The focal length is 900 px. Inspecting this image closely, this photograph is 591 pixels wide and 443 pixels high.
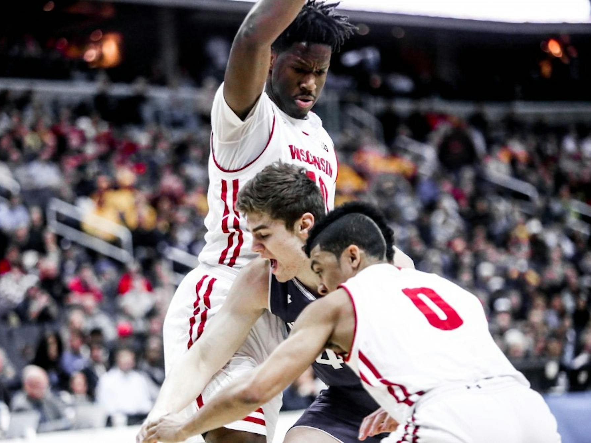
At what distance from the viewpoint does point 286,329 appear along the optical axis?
177 inches

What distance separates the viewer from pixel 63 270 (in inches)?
459

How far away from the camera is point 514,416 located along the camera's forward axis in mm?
3197

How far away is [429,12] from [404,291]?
13.0 metres

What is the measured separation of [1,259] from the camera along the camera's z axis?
11.2 m

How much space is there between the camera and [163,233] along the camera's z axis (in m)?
13.2

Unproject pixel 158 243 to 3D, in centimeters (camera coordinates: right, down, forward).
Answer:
(-199, 32, 1303)

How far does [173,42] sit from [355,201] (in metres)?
16.9

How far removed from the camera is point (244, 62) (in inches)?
149

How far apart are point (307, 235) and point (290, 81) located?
32.9 inches

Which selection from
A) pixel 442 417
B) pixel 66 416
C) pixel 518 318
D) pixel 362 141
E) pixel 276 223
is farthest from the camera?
pixel 362 141

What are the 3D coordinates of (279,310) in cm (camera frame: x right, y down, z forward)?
(-8, 43, 428)

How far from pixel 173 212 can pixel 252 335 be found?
9278 millimetres

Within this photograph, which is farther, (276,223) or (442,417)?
(276,223)

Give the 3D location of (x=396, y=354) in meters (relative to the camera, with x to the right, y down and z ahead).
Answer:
(0.36, 0.48, 3.22)

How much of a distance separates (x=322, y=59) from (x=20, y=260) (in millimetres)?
7820

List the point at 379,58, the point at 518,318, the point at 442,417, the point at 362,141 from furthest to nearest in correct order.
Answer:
1. the point at 379,58
2. the point at 362,141
3. the point at 518,318
4. the point at 442,417

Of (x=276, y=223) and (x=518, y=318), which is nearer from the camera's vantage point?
(x=276, y=223)

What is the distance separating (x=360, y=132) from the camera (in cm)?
1866

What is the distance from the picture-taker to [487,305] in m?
14.1

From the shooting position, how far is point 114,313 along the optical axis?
11.7 metres

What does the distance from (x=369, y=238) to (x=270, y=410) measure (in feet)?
4.51

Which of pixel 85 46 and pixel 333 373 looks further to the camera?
pixel 85 46
